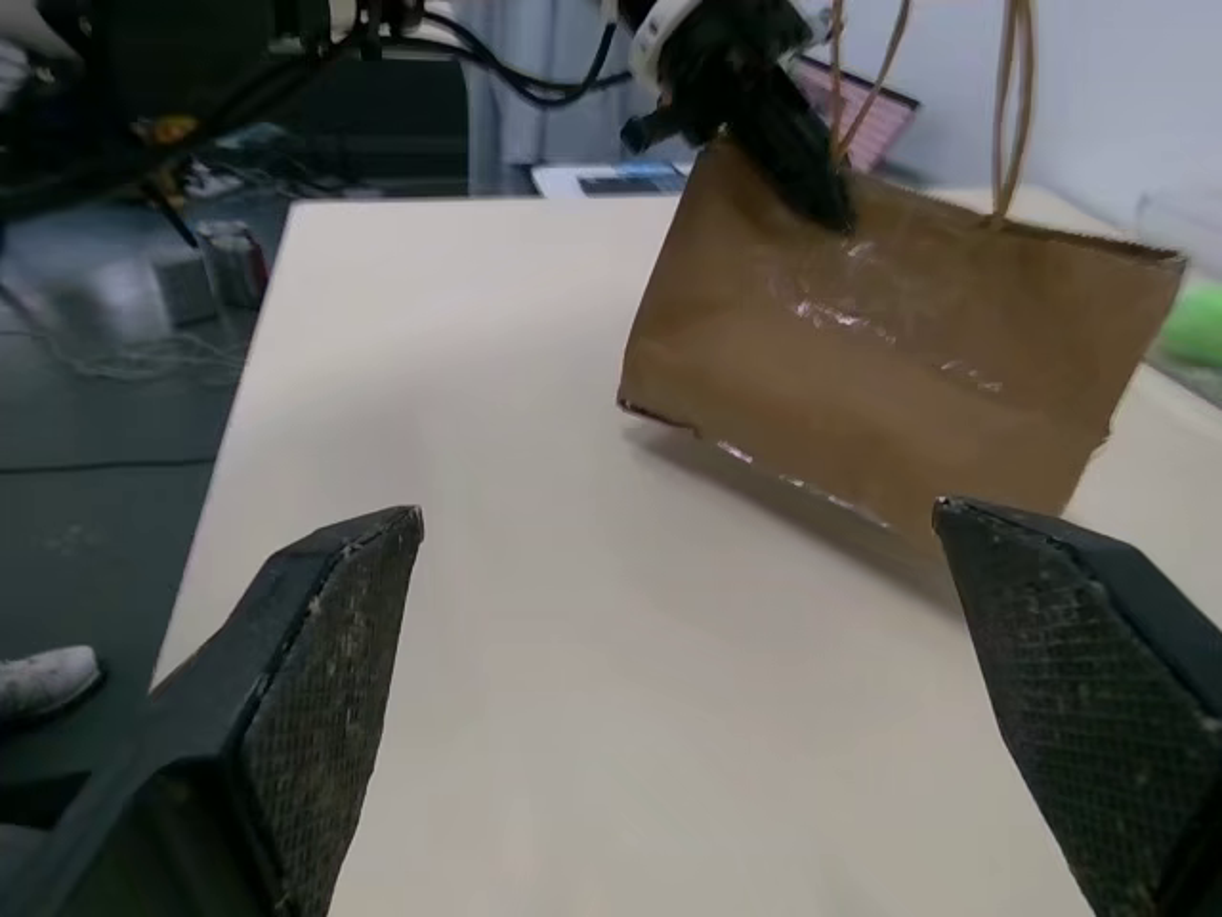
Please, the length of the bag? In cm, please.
19.4 centimetres.
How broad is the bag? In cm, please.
12.8 centimetres.
